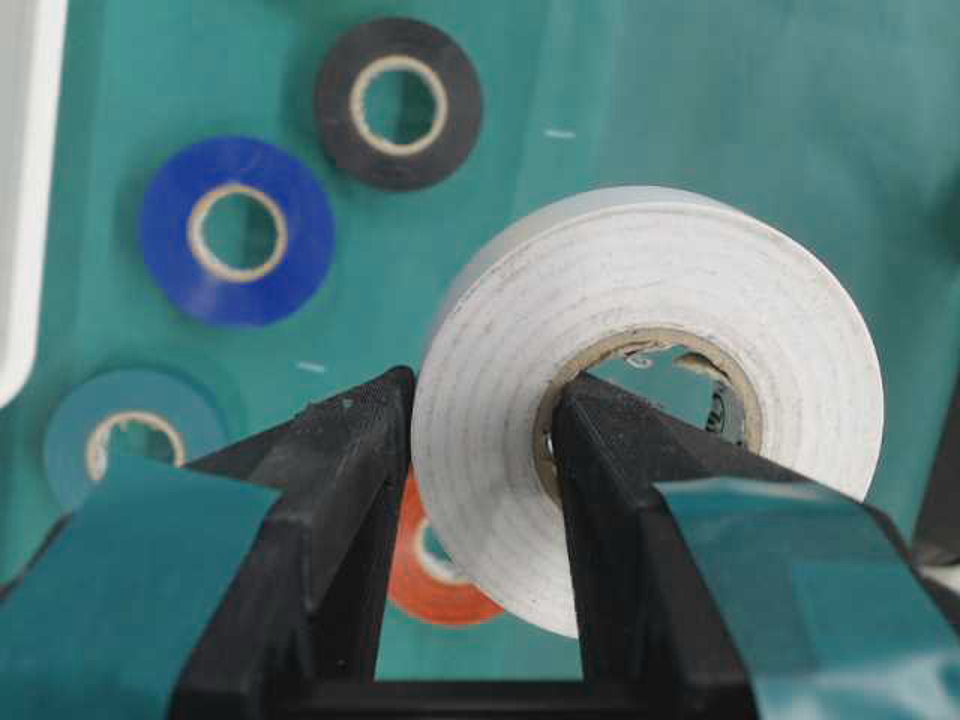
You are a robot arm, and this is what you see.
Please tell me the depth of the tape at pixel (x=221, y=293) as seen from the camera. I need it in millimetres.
Seen from the camera, the tape at pixel (x=221, y=293) lies at a depth of 389 millimetres.
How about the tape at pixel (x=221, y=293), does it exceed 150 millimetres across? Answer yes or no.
No
